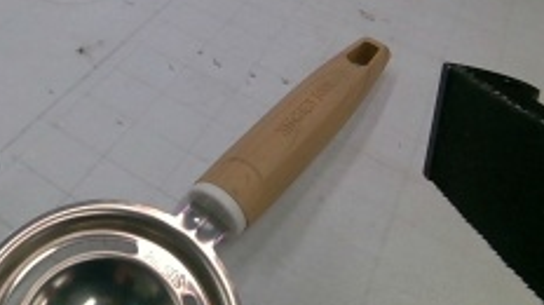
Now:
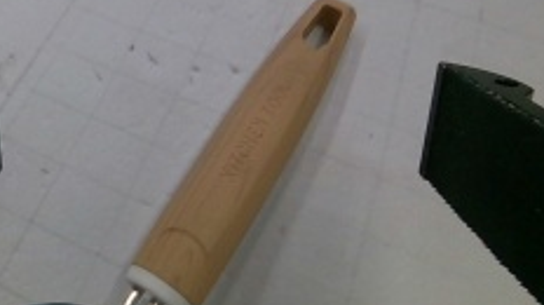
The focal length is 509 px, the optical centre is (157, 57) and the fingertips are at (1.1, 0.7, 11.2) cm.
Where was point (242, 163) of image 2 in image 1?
[293, 125]
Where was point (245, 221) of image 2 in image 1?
[293, 170]
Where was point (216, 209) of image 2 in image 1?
[271, 151]
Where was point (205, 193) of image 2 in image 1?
[262, 139]
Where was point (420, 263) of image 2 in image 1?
[443, 244]
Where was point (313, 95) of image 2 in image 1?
[353, 96]
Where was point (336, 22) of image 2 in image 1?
[374, 54]
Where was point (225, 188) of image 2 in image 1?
[279, 139]
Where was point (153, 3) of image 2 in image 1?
[220, 26]
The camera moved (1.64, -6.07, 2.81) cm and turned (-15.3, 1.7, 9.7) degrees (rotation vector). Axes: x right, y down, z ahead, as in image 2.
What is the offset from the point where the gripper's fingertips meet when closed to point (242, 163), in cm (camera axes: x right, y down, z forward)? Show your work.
In image 1: (293, 125)
Lens distortion: small
Corrected for the turn = (293, 125) rotated by (15.3, -1.7, -9.7) degrees = (276, -34)
Parallax in y = -34 - 163 = -197 px
Pixels from centre = -34 - 57 = -91 px
Depth = (focal length * move down - pixels from centre * move ahead) / parallax = (509 * (-6.07) - (-91) * 2.81) / (-197) = (-3089.63 - (-255.71)) / (-197) = -2833.92 / (-197) = 14.4 cm
Right of the camera = (x - centre x) * depth / focal length = (242 - 157) * 14.4 / 509 = 2.4 cm
Down from the camera = (y - centre y) * depth / focal length = (163 - 57) * 14.4 / 509 = 3.0 cm
Offset = (right, down, depth) - fingertips = (2.4, 3.0, 14.4) - (1.1, 0.7, 11.2) = (1.3, 2.3, 3.2) cm
Between the fingers? no
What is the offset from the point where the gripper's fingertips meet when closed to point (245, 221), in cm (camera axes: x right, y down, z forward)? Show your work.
In image 1: (293, 170)
Lens distortion: small
Corrected for the turn = (293, 170) rotated by (15.3, -1.7, -9.7) degrees = (280, 10)
Parallax in y = 10 - 221 = -211 px
Pixels from centre = 10 - 57 = -47 px
Depth = (focal length * move down - pixels from centre * move ahead) / parallax = (509 * (-6.07) - (-47) * 2.81) / (-211) = (-3089.63 - (-132.07)) / (-211) = -2957.56 / (-211) = 14.0 cm
Right of the camera = (x - centre x) * depth / focal length = (245 - 157) * 14.0 / 509 = 2.4 cm
Down from the camera = (y - centre y) * depth / focal length = (221 - 57) * 14.0 / 509 = 4.5 cm
Offset = (right, down, depth) - fingertips = (2.4, 4.5, 14.0) - (1.1, 0.7, 11.2) = (1.3, 3.8, 2.8) cm
Between the fingers? no
